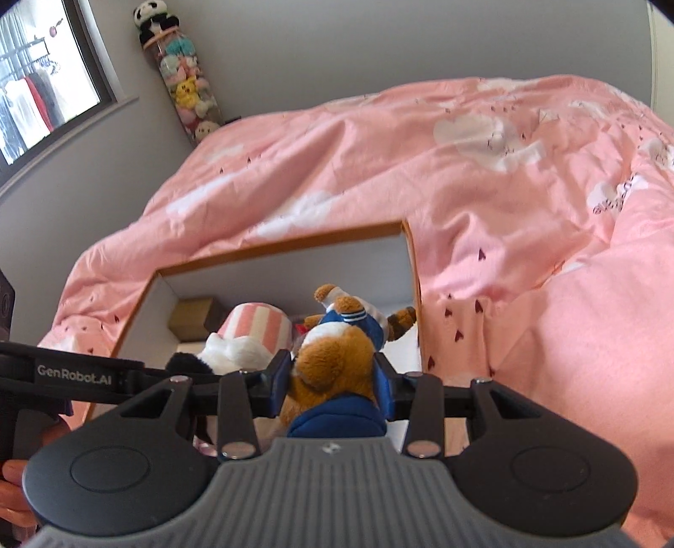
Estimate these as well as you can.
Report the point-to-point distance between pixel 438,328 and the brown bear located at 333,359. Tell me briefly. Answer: Estimated: 214 mm.
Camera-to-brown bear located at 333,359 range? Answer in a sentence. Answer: That's 128 mm.
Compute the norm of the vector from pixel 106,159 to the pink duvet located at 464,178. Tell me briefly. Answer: Straight line: 1714 mm.
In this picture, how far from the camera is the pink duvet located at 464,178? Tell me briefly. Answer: Close to 385 mm.
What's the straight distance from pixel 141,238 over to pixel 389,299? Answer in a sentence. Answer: It's about 455 mm.
